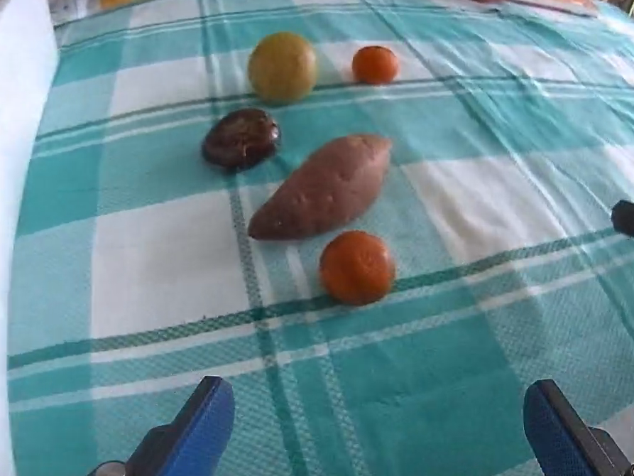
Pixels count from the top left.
If the photo is cropped starting at the lower edge, would the yellow-green round fruit near (284, 62) be removed before the larger orange fruit near (355, 265)?
1: yes
2: no
Answer: 2
To swap the dark brown round fruit near (245, 136) and the larger orange fruit near (355, 265), which way should someone at the camera slide the dark brown round fruit near (245, 136), left or right?
1: left
2: right
Answer: 2
A point further along the ray from the dark brown round fruit near (245, 136) past the larger orange fruit near (355, 265) lies on which side of the larger orange fruit near (355, 265), left or right?
1: left
2: right
Answer: 2
